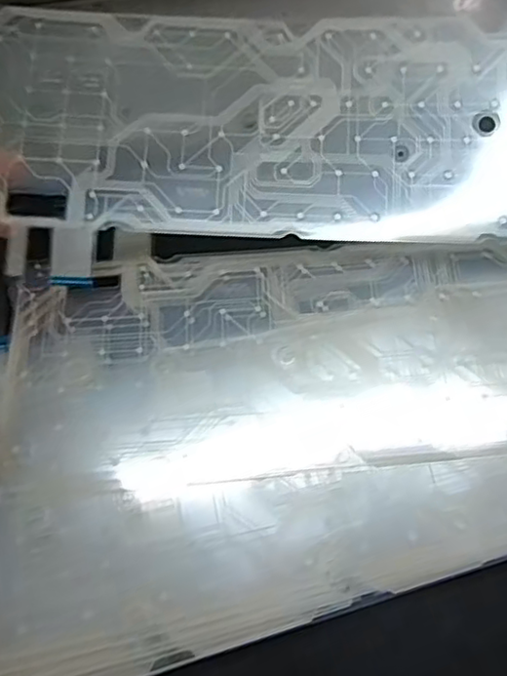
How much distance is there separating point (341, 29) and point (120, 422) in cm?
23.5

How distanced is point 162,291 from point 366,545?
0.169 m

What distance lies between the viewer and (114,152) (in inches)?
12.99

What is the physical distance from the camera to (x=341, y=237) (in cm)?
31.2

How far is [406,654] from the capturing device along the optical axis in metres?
0.299

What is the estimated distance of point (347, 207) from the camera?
313 mm

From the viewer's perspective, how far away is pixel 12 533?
0.313 meters

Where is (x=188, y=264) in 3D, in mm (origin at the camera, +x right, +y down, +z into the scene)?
(-34, -41, 352)

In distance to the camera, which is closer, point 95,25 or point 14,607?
point 14,607

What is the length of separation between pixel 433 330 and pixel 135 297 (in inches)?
6.37

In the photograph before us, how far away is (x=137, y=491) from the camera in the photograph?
311 mm

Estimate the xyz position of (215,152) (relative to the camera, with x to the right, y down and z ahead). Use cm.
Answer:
(-1.8, -9.7, 32.6)

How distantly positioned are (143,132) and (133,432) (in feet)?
0.504

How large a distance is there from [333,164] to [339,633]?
234 millimetres

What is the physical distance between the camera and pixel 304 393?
12.53 inches

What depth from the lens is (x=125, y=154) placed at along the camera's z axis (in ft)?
1.080

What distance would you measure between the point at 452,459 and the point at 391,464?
1.21 inches

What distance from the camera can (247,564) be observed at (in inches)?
11.68

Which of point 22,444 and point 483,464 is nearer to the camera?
point 483,464

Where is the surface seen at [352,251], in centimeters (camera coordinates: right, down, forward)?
(5.7, -4.9, 34.1)

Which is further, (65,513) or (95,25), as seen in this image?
(95,25)
